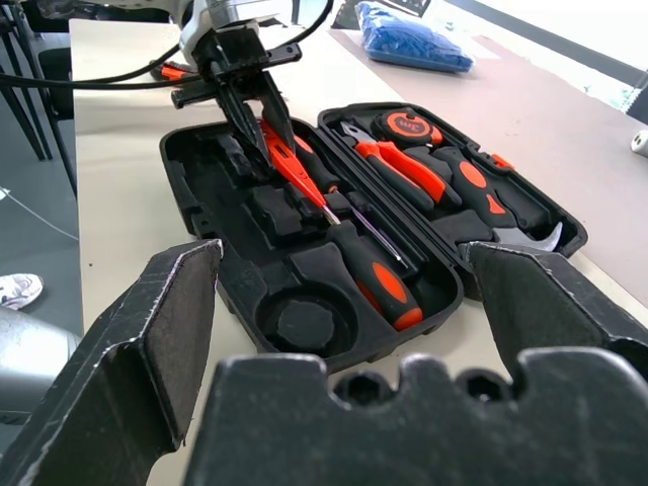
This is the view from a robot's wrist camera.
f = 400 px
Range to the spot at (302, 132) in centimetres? Around 38.3 centimetres
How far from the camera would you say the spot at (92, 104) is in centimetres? Around 40.2 centimetres
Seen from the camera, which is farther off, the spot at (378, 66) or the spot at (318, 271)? The spot at (378, 66)
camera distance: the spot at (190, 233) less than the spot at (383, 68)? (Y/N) Y
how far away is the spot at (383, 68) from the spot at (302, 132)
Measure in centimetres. Around 32.1 centimetres
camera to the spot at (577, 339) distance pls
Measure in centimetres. Around 6.2 centimetres
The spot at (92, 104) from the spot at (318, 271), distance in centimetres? Around 31.5 centimetres
